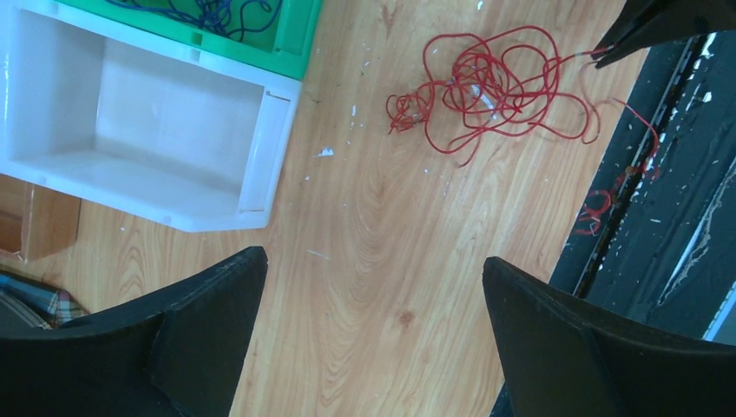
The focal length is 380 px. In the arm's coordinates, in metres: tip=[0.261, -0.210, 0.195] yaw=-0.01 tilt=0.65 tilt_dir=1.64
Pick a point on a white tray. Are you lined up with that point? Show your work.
White tray: pixel (270, 148)
Where the gripper would land, going straight down: (389, 186)
Error right in the picture ≈ -0.089 m
Error up in the picture ≈ 0.034 m
Picture right, in the arm's axes = (cos(yaw), sin(yaw)) = (cos(-0.01), sin(-0.01)) = (1.000, -0.010)
Picture up, in the arm's axes = (-sin(yaw), cos(yaw)) = (0.010, 1.000)
Move = error right × picture right + error up × picture up = -0.089 × (1.000, -0.010) + 0.034 × (0.010, 1.000) = (-0.089, 0.035) m
Goal = tip + move = (0.261, -0.210) + (-0.089, 0.035) = (0.172, -0.175) m
Length of the move = √((-0.089)² + 0.035²) = 0.096 m
Lined up (within 0.02 m)? 0.096 ≥ 0.02, so no
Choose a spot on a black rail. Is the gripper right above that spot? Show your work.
Black rail: pixel (668, 192)
Where the gripper would land, going straight down: (389, 186)
Error right in the picture ≈ 0.240 m
Error up in the picture ≈ -0.001 m
Picture right, in the arm's axes = (cos(yaw), sin(yaw)) = (cos(-0.01), sin(-0.01)) = (1.000, -0.010)
Picture up, in the arm's axes = (-sin(yaw), cos(yaw)) = (0.010, 1.000)
Move = error right × picture right + error up × picture up = 0.240 × (1.000, -0.010) + (-0.001) × (0.010, 1.000) = (0.240, -0.003) m
Goal = tip + move = (0.261, -0.210) + (0.240, -0.003) = (0.501, -0.213) m
Length of the move = √(0.240² + (-0.003)²) = 0.240 m
Lined up (within 0.02 m)? 0.240 ≥ 0.02, so no
